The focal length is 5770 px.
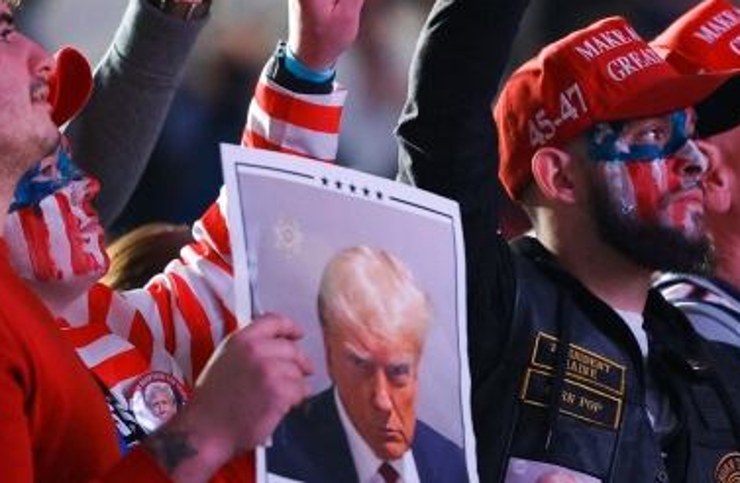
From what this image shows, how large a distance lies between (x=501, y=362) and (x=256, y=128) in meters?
0.71

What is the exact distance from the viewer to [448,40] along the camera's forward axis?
319 inches

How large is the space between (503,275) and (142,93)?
57.8 inches

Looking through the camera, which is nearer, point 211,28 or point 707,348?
point 707,348

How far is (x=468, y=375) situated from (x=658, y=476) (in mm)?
818

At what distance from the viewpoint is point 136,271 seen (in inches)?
401

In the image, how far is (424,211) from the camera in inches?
302

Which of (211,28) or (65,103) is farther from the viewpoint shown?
(211,28)

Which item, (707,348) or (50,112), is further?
(707,348)

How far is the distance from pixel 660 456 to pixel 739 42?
1722mm

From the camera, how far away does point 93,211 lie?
867cm

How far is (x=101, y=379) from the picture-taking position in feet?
28.3

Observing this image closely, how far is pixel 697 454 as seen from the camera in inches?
337

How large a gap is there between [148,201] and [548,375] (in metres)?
11.7

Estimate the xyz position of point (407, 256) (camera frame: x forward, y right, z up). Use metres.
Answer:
(7.60, 0.05, -0.02)

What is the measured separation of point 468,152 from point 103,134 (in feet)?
5.70

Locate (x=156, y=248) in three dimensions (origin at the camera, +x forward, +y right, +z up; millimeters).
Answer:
(10230, -379, -12)

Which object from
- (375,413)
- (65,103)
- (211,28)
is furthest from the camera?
(211,28)

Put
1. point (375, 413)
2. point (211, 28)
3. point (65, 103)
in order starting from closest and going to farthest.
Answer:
point (375, 413), point (65, 103), point (211, 28)

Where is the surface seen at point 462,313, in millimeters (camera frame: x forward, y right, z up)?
(7725, 124, -96)

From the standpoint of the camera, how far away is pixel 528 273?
8548mm

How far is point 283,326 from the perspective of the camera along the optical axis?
277 inches

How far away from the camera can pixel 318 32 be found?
28.6ft
